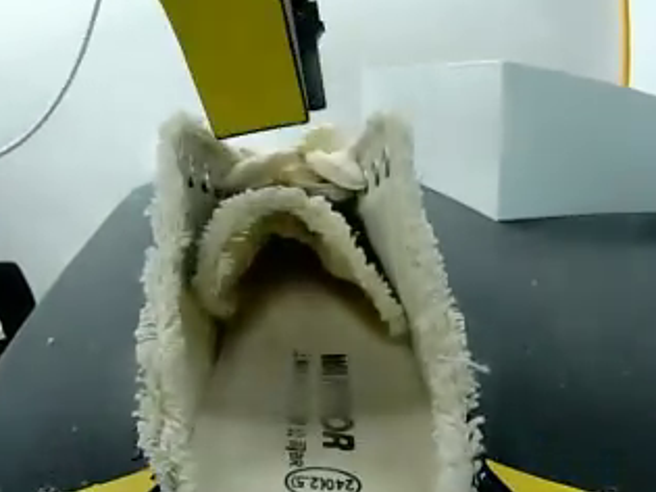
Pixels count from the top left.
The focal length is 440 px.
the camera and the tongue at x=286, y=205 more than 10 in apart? Nope.
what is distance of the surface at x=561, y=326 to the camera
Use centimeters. 20.0 cm.
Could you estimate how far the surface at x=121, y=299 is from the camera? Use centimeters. 25.5 cm.
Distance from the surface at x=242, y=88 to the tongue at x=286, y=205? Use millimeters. 38 mm.
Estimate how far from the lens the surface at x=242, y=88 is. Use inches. 4.8 in.
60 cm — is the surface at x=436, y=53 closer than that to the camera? Nope.
